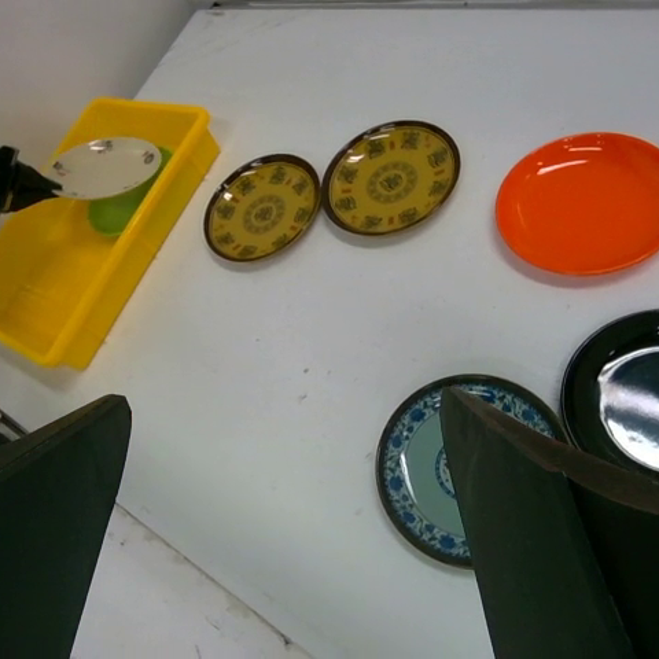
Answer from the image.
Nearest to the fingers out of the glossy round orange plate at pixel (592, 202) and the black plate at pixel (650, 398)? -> The black plate is the nearer one.
